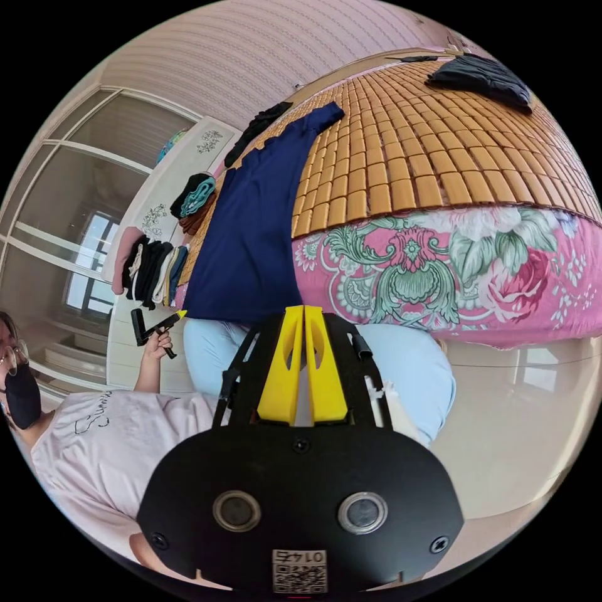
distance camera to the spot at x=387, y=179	15 centimetres
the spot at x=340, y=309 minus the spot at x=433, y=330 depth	5 centimetres
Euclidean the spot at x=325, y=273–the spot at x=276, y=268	8 centimetres
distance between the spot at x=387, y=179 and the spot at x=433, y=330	16 centimetres
